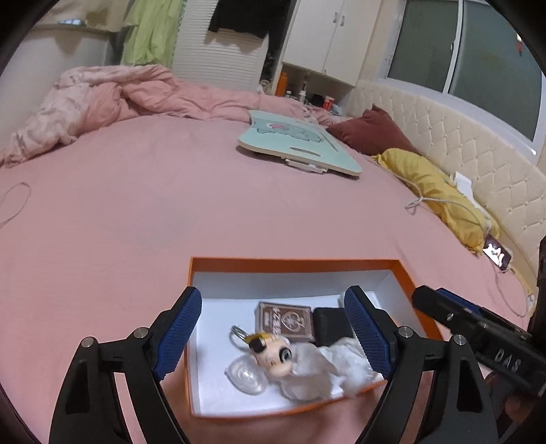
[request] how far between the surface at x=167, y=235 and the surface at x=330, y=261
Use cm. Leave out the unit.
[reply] 20.4
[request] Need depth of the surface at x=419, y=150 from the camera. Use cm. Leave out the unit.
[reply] 88.8
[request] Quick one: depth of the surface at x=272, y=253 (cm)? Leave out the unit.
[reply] 27.8
